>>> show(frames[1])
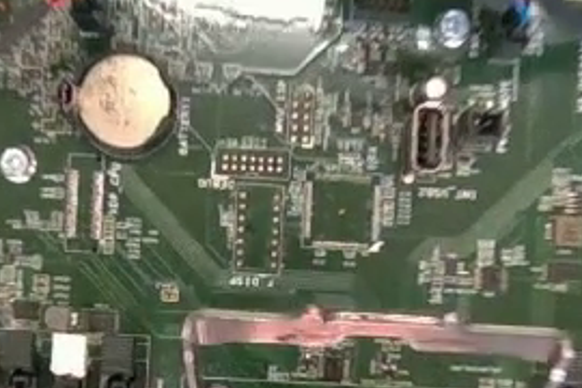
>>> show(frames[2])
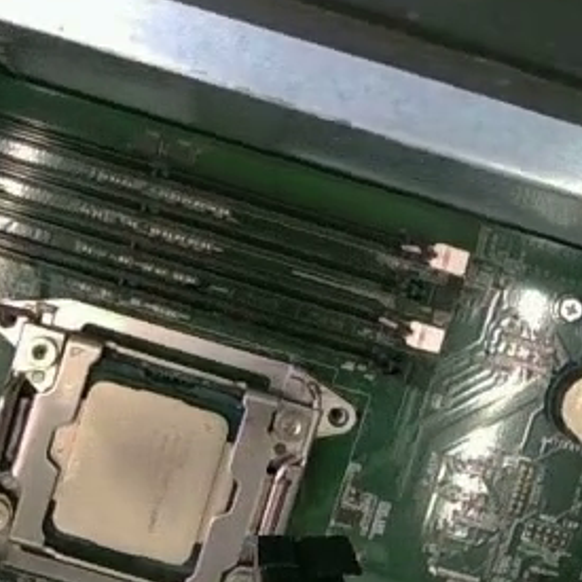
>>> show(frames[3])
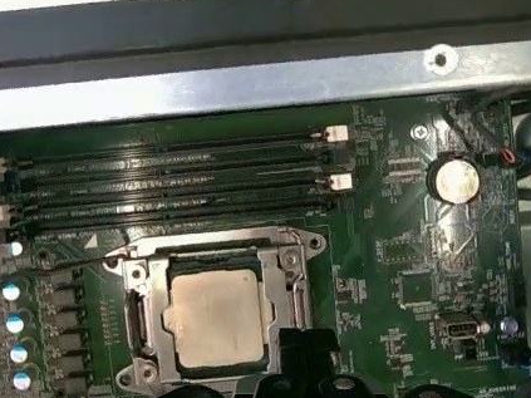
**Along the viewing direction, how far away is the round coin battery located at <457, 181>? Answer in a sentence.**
The camera's distance to the round coin battery located at <457, 181> comes out to 22.8 centimetres.

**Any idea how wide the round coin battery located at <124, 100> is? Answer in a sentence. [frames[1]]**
Width-wise, the round coin battery located at <124, 100> comes in at 2.1 centimetres.

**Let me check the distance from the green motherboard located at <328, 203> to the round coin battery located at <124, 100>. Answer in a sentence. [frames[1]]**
In the real scene, the green motherboard located at <328, 203> and the round coin battery located at <124, 100> are separated by 5.0 centimetres, point to point.

